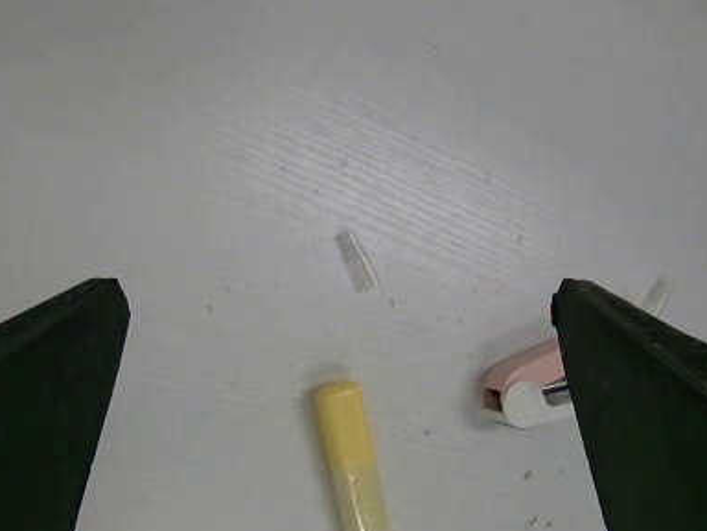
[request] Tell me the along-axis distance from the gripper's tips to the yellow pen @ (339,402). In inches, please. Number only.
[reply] 2.8
